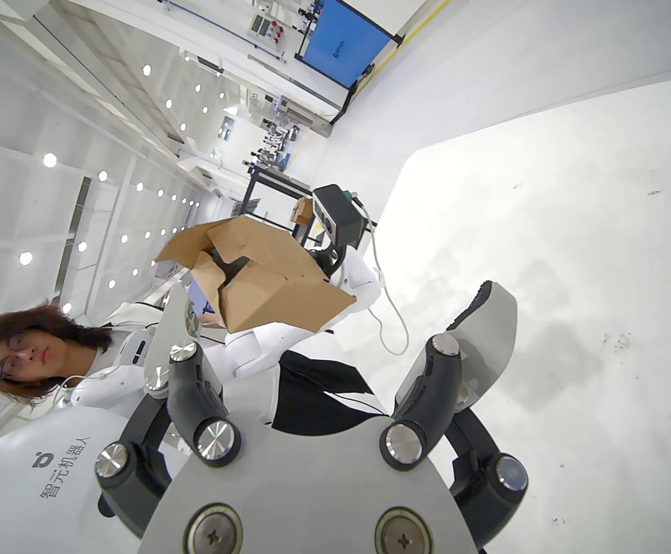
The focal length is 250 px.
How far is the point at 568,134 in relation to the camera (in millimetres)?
330

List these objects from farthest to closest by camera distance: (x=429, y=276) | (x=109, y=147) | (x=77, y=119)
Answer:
1. (x=109, y=147)
2. (x=77, y=119)
3. (x=429, y=276)

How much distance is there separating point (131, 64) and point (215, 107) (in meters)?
2.114

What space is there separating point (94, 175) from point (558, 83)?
17.150ft

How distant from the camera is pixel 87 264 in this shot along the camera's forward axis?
3.982 meters

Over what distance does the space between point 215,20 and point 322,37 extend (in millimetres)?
1426

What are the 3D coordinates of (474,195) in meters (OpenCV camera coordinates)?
(0.300, -0.142, 0.468)

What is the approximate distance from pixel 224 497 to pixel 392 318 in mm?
569

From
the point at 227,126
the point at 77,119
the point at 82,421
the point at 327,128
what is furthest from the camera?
the point at 227,126

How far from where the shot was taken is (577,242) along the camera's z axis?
0.942ft

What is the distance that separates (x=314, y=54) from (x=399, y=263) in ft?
14.122

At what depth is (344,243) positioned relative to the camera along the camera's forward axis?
271 mm

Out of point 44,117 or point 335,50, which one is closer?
point 44,117

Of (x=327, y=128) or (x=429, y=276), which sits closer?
(x=429, y=276)

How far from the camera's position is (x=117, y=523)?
22.1 centimetres

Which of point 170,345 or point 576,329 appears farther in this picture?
point 576,329

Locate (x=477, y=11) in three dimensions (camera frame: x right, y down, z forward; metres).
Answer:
(1.252, -2.009, 1.734)

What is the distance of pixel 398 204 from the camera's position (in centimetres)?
72.3

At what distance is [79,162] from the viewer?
3.373 meters

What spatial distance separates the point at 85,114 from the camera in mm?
3222

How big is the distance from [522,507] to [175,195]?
266.54 inches

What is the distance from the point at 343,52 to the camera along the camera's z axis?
3391 millimetres

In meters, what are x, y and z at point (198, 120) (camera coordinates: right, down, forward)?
(-2.558, -3.146, 5.235)
